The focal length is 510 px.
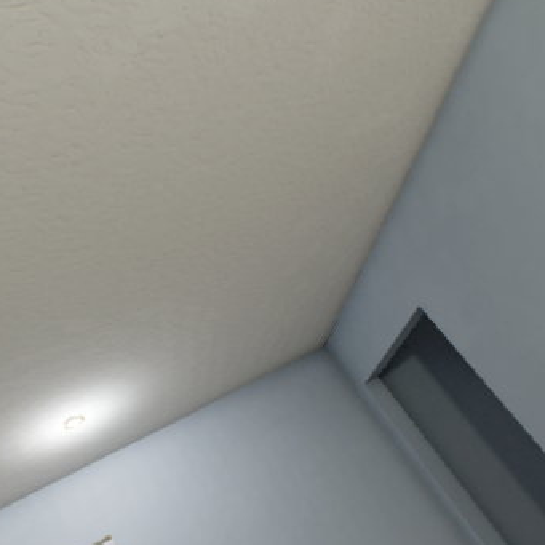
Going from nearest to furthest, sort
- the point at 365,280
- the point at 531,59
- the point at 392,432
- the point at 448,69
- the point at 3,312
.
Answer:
the point at 3,312 < the point at 531,59 < the point at 448,69 < the point at 365,280 < the point at 392,432

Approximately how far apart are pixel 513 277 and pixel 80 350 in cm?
172

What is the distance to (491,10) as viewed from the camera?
180 cm

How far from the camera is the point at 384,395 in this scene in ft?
10.6

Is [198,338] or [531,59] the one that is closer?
[531,59]

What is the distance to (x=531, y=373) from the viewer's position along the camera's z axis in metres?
2.09

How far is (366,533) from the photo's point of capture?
2.77 m

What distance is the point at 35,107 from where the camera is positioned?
1.19 m

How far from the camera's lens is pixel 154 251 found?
1764mm

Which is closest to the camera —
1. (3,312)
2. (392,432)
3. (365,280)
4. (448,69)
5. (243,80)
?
(243,80)

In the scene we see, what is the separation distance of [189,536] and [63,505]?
2.27 ft

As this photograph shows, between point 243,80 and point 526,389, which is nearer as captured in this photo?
point 243,80

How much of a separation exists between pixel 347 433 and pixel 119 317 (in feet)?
5.99

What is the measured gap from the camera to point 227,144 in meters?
1.59

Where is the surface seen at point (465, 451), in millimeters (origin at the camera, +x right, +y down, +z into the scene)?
(1272, 1182, 3192)

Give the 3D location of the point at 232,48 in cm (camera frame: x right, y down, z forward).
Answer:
(-10, -55, 136)

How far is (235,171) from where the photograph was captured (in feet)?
5.58

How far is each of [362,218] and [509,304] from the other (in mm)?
756

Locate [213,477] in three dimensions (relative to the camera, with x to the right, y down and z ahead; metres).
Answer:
(-0.34, 1.19, 2.85)

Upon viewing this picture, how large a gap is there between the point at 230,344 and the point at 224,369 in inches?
10.9

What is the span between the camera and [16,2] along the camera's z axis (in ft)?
3.38

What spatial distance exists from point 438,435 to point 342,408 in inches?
26.2

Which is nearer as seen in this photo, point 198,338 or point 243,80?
point 243,80
